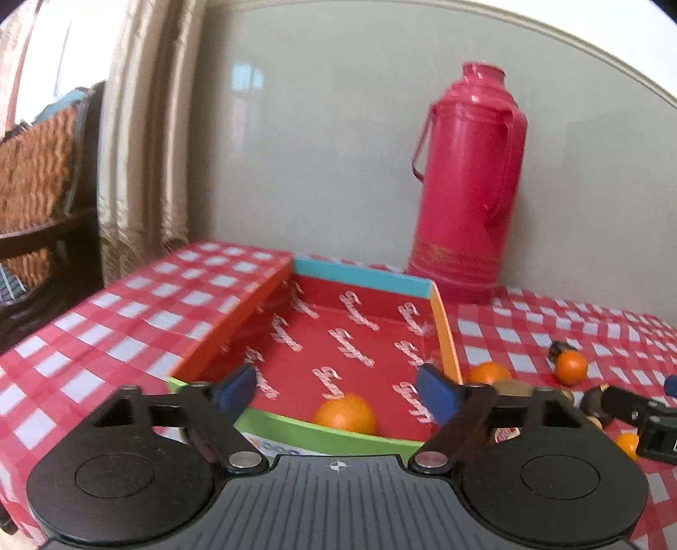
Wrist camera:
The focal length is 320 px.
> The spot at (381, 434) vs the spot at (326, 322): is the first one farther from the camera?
No
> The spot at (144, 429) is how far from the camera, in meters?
0.064 m
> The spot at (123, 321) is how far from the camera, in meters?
0.290 m
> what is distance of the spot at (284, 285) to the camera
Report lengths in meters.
0.346 m
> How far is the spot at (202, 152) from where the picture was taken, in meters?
0.583 m
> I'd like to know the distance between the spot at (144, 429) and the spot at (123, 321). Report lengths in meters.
0.293 m
